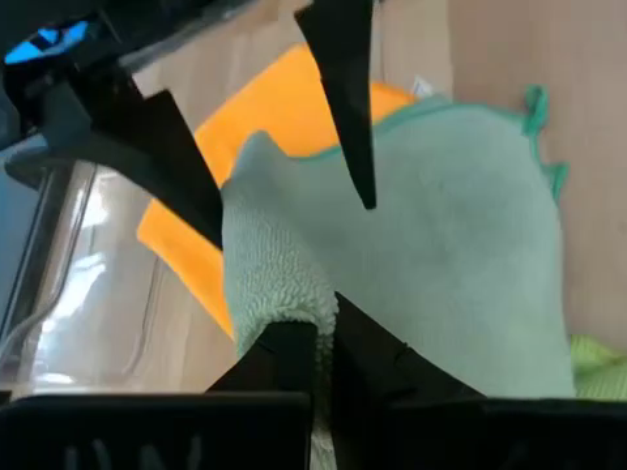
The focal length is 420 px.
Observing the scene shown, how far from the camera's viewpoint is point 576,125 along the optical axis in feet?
0.787

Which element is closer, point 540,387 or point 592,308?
point 540,387

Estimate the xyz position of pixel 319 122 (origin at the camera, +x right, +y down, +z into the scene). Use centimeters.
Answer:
(0.3, -7.6, 28.7)

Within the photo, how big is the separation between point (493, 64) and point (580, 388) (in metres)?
0.193

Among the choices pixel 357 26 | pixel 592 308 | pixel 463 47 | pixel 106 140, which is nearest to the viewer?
pixel 357 26

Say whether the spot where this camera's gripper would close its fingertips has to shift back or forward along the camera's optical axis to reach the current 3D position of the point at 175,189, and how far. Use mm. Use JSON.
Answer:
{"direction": "forward", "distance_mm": 49}

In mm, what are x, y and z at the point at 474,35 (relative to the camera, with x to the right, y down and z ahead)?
(106, -131, 286)

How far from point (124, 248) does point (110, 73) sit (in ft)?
0.791

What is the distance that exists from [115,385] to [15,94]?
24.7cm

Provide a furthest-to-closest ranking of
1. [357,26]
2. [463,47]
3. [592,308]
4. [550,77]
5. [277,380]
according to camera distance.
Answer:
[463,47] → [550,77] → [592,308] → [357,26] → [277,380]

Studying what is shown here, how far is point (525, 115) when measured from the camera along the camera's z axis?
9.91 inches

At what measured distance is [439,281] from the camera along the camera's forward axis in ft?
0.681

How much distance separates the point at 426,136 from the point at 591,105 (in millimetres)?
87

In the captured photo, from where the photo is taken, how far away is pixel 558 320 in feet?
0.651

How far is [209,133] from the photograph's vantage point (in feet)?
0.984

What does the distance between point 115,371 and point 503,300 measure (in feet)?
0.911

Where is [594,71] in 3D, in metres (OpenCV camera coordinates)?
(0.156, -0.091, 0.246)

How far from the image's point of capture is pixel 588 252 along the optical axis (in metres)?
0.217

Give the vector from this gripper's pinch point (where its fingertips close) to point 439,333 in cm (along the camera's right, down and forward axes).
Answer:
(5.4, 2.4, 8.4)

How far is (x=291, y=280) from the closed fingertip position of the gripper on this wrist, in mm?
14

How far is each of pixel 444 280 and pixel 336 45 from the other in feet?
0.419

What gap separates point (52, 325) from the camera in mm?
363

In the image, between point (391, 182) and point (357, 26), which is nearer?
point (357, 26)

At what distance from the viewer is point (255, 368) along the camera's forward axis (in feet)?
0.210

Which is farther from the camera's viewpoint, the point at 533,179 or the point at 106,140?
the point at 533,179

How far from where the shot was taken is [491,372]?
0.184 meters

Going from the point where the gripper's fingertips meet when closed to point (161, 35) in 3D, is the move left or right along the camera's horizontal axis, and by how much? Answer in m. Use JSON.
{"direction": "left", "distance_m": 0.051}
